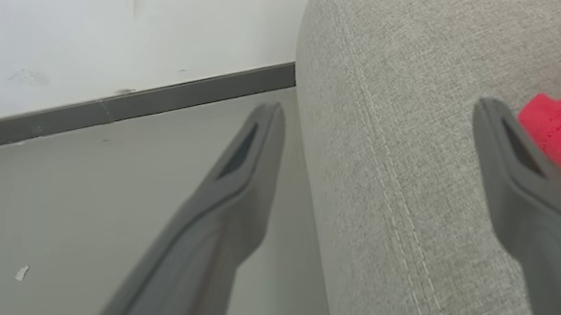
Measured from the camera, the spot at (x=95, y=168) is 69.7 cm away.
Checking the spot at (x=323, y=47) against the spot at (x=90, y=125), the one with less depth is the spot at (x=323, y=47).
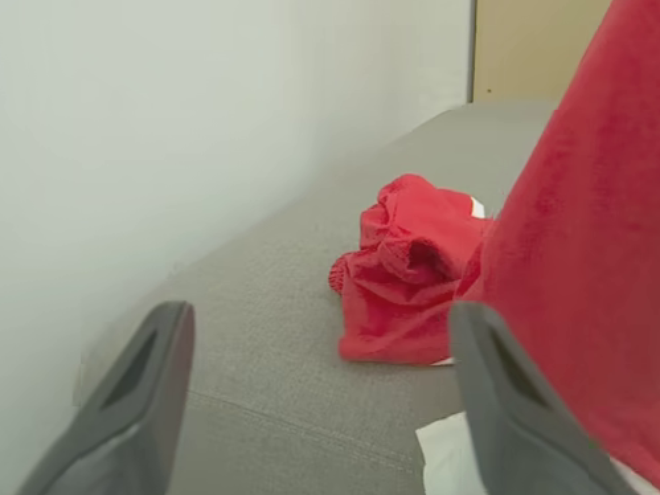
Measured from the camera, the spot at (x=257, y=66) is 104.6 cm away.
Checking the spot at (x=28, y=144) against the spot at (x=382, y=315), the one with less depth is the spot at (x=382, y=315).
